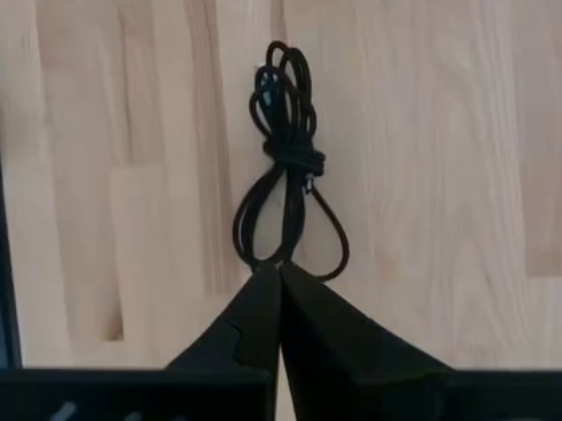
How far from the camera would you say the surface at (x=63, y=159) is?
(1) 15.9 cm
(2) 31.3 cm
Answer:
2
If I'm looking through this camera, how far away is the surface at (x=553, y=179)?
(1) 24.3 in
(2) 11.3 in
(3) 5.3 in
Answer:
2
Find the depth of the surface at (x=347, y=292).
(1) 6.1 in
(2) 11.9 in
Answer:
2
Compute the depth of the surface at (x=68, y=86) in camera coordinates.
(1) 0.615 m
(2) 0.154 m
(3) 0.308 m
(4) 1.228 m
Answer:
3
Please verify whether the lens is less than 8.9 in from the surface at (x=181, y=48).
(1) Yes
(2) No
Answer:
2
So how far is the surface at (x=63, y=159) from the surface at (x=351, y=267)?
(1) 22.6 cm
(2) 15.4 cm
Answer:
1
